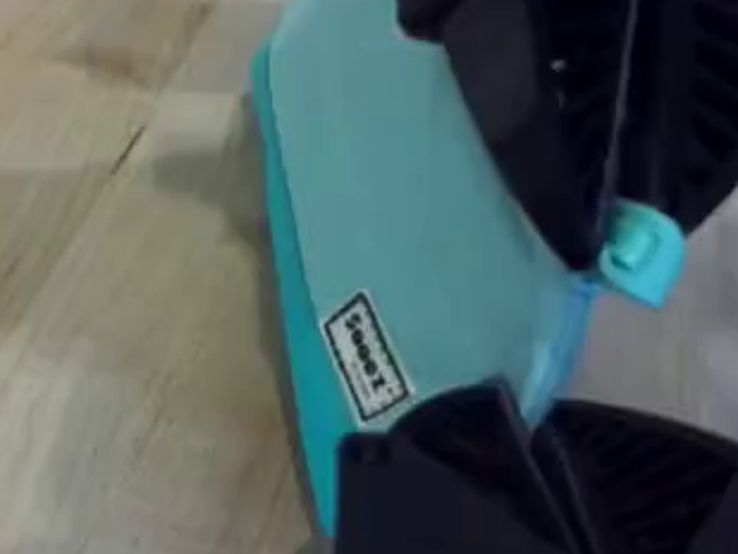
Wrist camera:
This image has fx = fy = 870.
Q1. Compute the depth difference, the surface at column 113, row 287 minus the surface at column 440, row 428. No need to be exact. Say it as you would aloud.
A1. one hundred seventeen millimetres

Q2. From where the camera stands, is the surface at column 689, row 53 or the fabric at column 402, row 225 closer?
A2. the surface at column 689, row 53

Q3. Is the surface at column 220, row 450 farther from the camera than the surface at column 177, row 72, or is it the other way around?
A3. the surface at column 177, row 72

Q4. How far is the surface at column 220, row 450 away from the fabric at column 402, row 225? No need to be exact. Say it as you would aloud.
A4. ninety-five millimetres

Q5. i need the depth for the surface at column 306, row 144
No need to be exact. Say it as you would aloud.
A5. two hundred thirty-two millimetres

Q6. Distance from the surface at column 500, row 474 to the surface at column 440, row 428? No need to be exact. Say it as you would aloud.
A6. fifteen millimetres

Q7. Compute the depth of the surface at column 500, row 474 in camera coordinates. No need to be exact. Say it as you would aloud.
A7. one hundred fifty-seven millimetres

